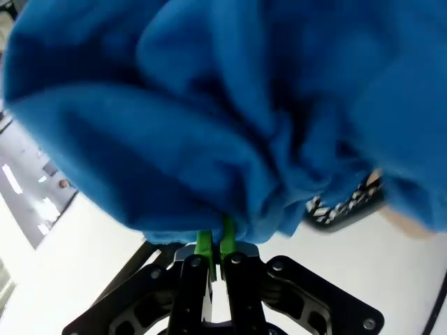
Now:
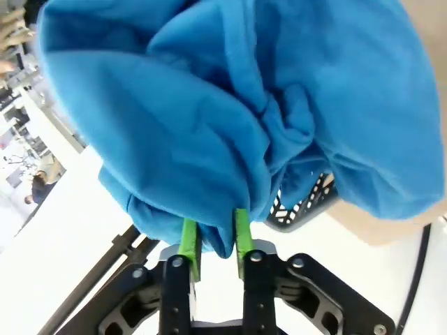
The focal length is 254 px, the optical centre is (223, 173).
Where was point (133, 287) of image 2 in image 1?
on the gripper
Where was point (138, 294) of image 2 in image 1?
on the gripper
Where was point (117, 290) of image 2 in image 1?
on the gripper
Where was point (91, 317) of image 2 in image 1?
on the gripper
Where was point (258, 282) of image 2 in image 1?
on the gripper
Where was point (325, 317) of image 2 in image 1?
on the gripper
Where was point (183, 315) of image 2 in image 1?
on the gripper
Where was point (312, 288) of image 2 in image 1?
on the gripper
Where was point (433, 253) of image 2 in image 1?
out of view
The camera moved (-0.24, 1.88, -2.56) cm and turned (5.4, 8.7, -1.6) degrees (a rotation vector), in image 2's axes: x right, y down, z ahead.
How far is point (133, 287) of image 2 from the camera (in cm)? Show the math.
In image 1: it moves with the camera, so can't triangulate
Depth by eye ≈ 9.1 cm
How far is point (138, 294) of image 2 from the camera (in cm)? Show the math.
In image 1: it moves with the camera, so can't triangulate
Depth by eye ≈ 9.1 cm
